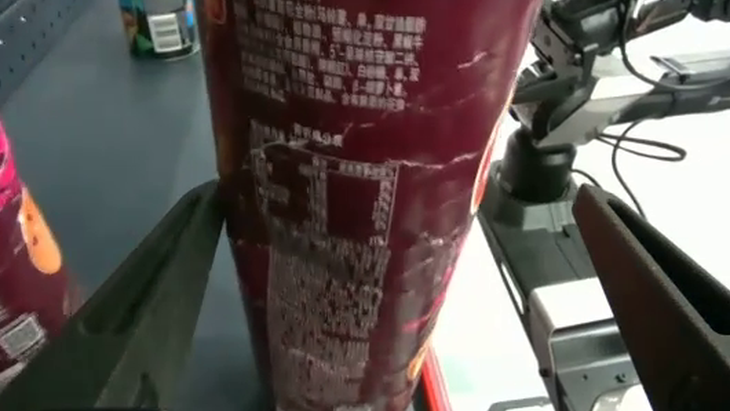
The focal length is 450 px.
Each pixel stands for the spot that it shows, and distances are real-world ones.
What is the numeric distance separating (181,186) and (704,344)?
12.31 inches

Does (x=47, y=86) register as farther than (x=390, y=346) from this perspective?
Yes

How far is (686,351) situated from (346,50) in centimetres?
7.9

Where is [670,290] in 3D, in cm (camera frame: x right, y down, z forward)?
(5.8, 1.6, 8.5)

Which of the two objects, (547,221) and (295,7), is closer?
(295,7)

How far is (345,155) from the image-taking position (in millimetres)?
84

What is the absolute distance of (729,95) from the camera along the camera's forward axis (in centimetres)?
48.9

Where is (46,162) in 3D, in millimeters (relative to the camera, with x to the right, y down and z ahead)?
(-252, -34, 359)

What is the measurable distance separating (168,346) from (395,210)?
5.2 cm

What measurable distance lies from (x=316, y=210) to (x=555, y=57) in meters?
0.424

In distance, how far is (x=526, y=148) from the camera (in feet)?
1.713

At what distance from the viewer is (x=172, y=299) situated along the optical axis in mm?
91

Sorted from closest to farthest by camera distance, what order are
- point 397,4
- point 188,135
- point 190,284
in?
point 397,4 → point 190,284 → point 188,135

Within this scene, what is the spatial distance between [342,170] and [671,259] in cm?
7.1

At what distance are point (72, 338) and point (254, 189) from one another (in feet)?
0.141

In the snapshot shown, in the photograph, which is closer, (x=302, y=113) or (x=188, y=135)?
(x=302, y=113)

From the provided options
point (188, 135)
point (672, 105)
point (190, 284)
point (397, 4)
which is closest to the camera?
point (397, 4)

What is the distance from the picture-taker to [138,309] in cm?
8.2

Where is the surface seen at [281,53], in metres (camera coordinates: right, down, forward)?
(-0.014, -0.025, 0.075)

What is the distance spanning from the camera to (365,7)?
6.7 centimetres

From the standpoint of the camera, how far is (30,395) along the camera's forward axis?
65mm

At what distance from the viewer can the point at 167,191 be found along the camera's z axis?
0.321 m

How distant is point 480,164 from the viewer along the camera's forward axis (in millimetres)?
93
